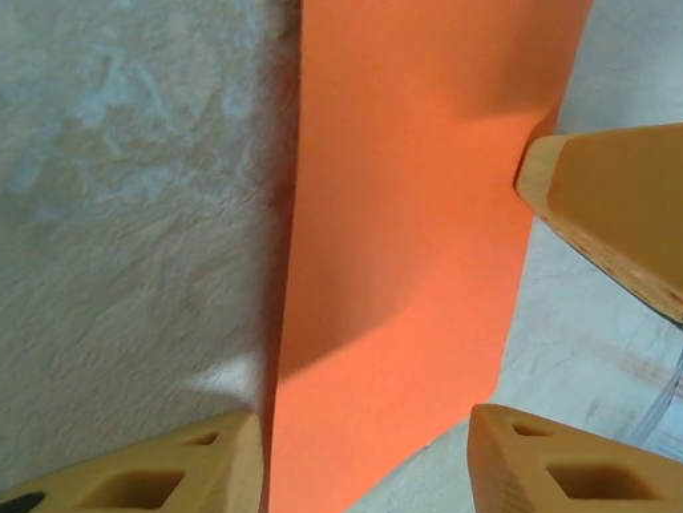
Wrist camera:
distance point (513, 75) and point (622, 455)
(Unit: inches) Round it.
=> Measured point to point, point (513, 75) and point (622, 455) are 3 inches apart.
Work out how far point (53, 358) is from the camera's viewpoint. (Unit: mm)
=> Point (53, 358) sits 66 millimetres from the camera.
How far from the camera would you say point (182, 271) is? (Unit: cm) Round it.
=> From the lens, point (182, 271) is about 7 centimetres away.
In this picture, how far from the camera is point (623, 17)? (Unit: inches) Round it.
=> The distance from the camera to point (623, 17) is 6 inches.
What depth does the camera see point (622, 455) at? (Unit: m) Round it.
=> From where the picture was taken, point (622, 455) is about 0.07 metres away.
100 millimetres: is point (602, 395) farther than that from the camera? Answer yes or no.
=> yes
